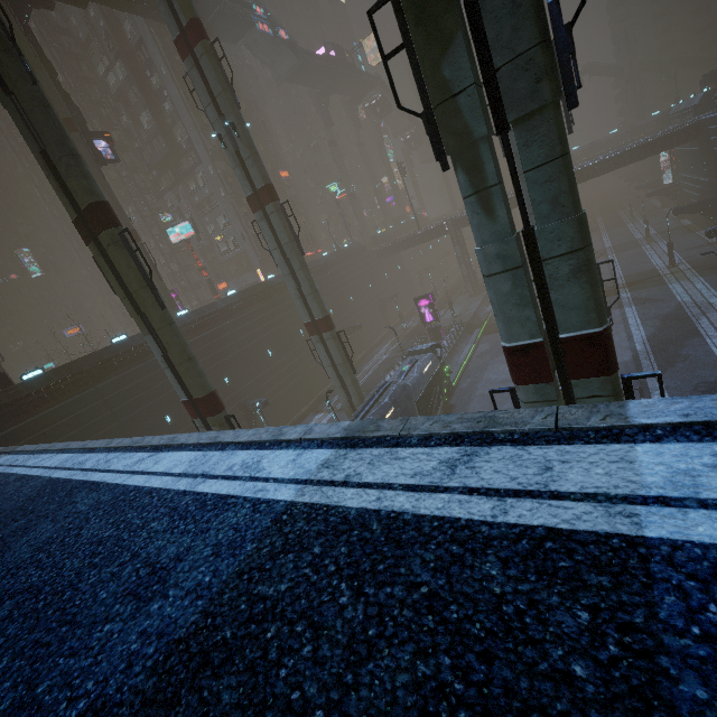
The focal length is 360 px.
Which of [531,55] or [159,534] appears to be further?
[531,55]

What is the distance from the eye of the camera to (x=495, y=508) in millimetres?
2080

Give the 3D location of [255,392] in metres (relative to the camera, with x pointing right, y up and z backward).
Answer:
(-10.01, -3.34, -35.00)

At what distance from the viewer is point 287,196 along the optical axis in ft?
191

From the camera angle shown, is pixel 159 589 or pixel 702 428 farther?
pixel 159 589

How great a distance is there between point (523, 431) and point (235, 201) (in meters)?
54.5

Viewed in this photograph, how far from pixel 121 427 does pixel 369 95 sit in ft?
241

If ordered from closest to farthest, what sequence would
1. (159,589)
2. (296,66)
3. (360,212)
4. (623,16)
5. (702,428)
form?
(702,428)
(159,589)
(296,66)
(360,212)
(623,16)

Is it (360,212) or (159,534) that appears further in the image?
(360,212)

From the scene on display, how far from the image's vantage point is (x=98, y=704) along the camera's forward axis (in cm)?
193

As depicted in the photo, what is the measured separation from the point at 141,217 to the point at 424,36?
2399 inches

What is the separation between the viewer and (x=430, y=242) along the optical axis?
79.4 metres

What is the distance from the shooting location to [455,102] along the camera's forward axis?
23.0 feet

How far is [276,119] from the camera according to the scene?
231 feet

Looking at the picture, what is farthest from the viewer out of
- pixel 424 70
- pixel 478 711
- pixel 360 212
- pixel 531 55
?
pixel 360 212

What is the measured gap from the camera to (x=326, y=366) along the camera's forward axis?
26828 mm

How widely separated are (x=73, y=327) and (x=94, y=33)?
49472 millimetres

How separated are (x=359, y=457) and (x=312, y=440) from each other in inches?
32.8

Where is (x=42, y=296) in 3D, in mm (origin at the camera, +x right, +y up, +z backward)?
(-60197, 11826, -68188)

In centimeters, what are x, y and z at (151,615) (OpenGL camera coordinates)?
(-137, -170, -237)

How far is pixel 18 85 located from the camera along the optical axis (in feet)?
43.2

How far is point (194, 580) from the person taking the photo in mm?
2518

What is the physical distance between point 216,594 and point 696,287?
40.7 metres
